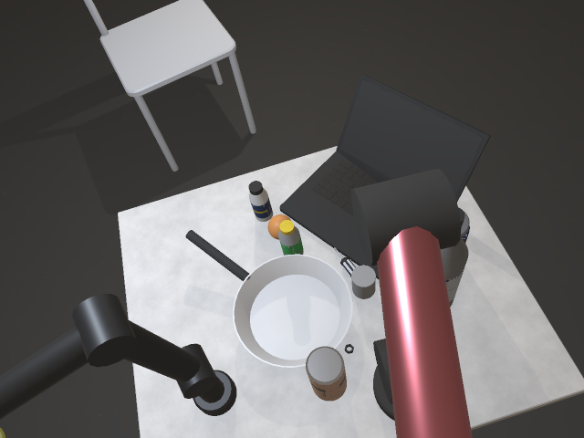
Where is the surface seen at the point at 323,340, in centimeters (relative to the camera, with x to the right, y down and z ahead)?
(6.2, 24.1, 100.0)

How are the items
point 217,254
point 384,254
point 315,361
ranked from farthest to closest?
point 217,254, point 315,361, point 384,254

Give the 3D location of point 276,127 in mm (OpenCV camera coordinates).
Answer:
(-67, -406, 2240)

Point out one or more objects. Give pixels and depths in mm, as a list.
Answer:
- can (327, 373): 847 mm
- cylinder (363, 282): 998 mm

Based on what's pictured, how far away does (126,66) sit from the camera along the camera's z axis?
6.158 feet

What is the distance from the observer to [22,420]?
1674mm

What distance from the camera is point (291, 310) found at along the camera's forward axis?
3.424 feet

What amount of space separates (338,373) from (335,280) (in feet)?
0.775

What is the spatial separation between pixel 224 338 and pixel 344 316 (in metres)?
0.249

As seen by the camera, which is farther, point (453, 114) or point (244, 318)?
point (453, 114)

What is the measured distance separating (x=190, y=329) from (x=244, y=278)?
0.155m

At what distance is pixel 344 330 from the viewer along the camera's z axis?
97.0cm

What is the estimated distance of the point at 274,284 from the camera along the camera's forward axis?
1.082 m

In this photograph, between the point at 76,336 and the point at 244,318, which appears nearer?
the point at 76,336

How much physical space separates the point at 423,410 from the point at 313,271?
0.572 meters

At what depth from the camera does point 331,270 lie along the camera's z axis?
3.418 ft

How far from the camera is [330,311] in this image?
40.61 inches

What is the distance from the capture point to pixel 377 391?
2.972ft
